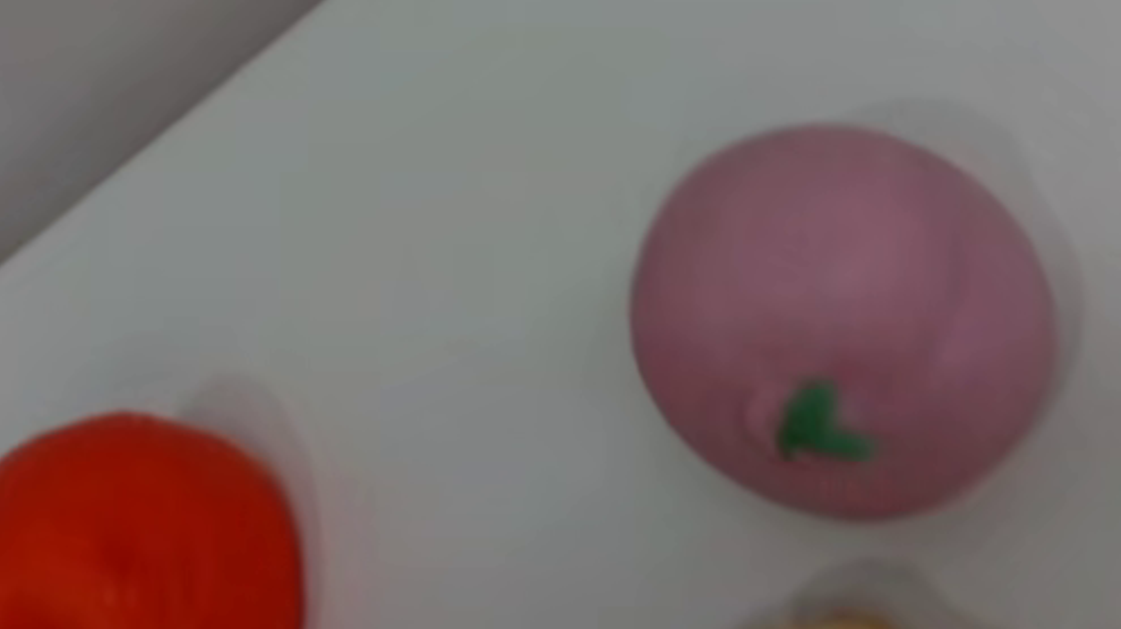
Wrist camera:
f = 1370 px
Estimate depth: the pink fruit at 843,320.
I'd estimate 20.2 centimeters.

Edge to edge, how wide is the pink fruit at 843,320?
6.6 centimeters

